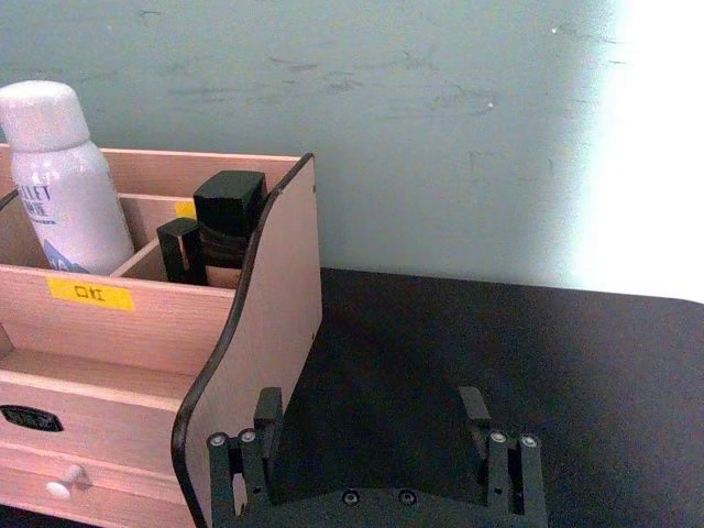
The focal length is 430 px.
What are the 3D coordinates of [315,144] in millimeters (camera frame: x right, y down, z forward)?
(-30, -104, 378)

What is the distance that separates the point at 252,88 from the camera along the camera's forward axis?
363mm

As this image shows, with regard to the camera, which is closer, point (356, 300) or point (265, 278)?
point (265, 278)

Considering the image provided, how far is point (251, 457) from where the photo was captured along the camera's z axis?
129 mm

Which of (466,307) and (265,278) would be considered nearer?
(265,278)

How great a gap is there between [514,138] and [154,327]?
0.292 m

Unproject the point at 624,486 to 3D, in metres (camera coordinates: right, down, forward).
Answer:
(0.146, 0.119, 0.228)

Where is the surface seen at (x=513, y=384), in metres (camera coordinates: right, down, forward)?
(0.110, 0.081, 0.289)

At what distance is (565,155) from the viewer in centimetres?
34.1

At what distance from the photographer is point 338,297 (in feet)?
1.241

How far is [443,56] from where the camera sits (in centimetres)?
32.4

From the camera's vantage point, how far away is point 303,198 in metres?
0.272

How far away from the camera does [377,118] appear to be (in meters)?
0.356

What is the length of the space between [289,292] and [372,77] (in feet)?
0.621

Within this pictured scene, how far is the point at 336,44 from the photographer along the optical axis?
1.094 ft

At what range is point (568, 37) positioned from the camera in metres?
0.303

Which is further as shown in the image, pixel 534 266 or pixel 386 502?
pixel 534 266

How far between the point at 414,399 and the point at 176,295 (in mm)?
161

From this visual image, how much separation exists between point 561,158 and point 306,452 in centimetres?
28.9

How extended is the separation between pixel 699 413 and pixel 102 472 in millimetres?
346

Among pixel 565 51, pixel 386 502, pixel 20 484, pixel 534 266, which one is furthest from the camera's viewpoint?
pixel 534 266

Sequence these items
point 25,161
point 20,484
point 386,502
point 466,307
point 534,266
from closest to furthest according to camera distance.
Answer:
point 386,502 < point 25,161 < point 20,484 < point 466,307 < point 534,266

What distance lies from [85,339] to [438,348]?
23.0cm
